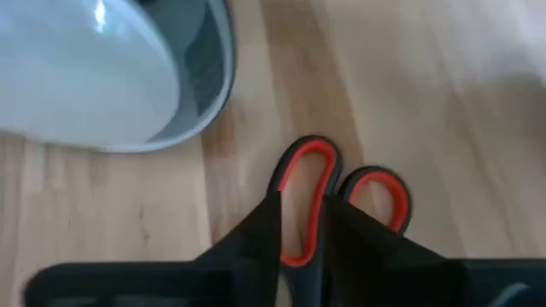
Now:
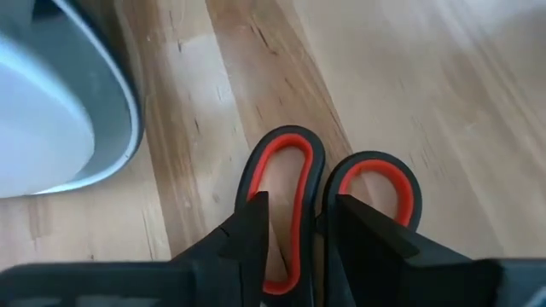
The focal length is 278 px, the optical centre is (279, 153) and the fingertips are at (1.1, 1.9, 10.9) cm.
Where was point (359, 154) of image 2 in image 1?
[369, 167]
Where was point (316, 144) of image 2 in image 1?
[336, 154]
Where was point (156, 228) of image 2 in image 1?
[199, 198]
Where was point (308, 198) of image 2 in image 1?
[326, 194]
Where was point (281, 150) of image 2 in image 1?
[308, 153]
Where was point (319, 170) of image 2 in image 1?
[337, 175]
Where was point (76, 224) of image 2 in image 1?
[131, 183]
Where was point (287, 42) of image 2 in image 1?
[325, 62]
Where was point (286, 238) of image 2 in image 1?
[304, 223]
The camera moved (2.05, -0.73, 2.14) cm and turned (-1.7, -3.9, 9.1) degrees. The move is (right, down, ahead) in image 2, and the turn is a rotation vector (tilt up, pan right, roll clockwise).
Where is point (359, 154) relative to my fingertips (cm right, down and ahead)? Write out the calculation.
In image 1: (369, 167)
Lens distortion: small
With the camera's turn undone = (369, 167) rotated by (1.7, 3.9, -9.1) degrees = (391, 143)
Disparity in x = 391 - 359 = 32 px
Pixels from centre = 391 - 279 = 112 px
Depth = (focal length × move right - pixels from centre × move ahead) / disparity = (278 × 2.05 - 112 × 2.14) / 32 = (569.9 - 239.68) / 32 = 330.22 / 32 = 10.3 cm
Right of the camera = (x - centre x) × depth / focal length = (359 - 279) × 10.3 / 278 = 3.0 cm
Down from the camera = (y - centre y) × depth / focal length = (154 - 153) × 10.3 / 278 = 0.0 cm
Offset = (right, down, depth) - fingertips = (3.0, 0.0, 10.3) - (1.1, 1.9, 10.9) = (1.9, -1.9, -0.6) cm
Would the fingertips close on that exact spot? no
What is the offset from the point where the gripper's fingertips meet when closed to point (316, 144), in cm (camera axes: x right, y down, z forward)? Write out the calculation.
In image 1: (336, 154)
Lens distortion: small
With the camera's turn undone = (336, 154) rotated by (1.7, 3.9, -9.1) degrees = (355, 135)
Disparity in x = 355 - 316 = 39 px
Pixels from centre = 355 - 279 = 76 px
Depth = (focal length × move right - pixels from centre × move ahead) / disparity = (278 × 2.05 - 76 × 2.14) / 39 = (569.9 - 162.64) / 39 = 407.26 / 39 = 10.4 cm
Right of the camera = (x - centre x) × depth / focal length = (316 - 279) × 10.4 / 278 = 1.4 cm
Down from the camera = (y - centre y) × depth / focal length = (144 - 153) × 10.4 / 278 = -0.3 cm
Offset = (right, down, depth) - fingertips = (1.4, -0.3, 10.4) - (1.1, 1.9, 10.9) = (0.3, -2.2, -0.5) cm
Would the fingertips close on that exact spot? no
